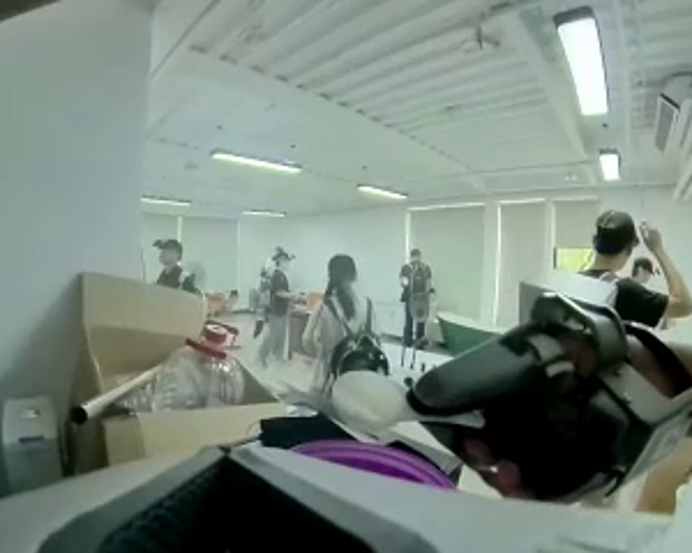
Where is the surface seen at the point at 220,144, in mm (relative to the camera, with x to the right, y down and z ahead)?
(-1325, -1507, 3572)

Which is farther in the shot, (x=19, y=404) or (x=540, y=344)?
(x=19, y=404)

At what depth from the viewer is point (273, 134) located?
3.466 meters

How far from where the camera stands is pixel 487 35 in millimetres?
1516

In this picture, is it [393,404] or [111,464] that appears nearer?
[393,404]

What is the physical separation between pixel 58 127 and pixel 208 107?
1998 mm

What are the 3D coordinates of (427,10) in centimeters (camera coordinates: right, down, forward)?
(53.8, -141.2, 171.4)

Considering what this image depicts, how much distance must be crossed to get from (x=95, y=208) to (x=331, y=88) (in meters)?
2.172

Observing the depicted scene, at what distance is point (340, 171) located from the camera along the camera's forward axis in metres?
4.840

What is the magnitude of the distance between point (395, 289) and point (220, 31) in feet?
14.644

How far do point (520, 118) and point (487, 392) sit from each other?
352.3 centimetres

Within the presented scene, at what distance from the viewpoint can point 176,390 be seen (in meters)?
0.827

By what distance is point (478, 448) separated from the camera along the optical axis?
208 millimetres

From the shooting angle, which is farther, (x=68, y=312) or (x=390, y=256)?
(x=390, y=256)

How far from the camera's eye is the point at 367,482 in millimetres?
83

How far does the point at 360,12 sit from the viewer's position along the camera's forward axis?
1731 millimetres

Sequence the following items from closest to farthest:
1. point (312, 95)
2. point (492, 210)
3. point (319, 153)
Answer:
1. point (312, 95)
2. point (319, 153)
3. point (492, 210)

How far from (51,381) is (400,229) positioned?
17.294 feet

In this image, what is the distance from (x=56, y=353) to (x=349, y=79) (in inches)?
102.98

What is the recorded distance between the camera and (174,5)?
1192mm

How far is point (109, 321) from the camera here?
103.6 cm

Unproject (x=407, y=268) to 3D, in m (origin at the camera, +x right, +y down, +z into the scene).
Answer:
(0.933, -0.122, 5.575)

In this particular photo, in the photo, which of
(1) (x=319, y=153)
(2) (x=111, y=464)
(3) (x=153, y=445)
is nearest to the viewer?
(2) (x=111, y=464)
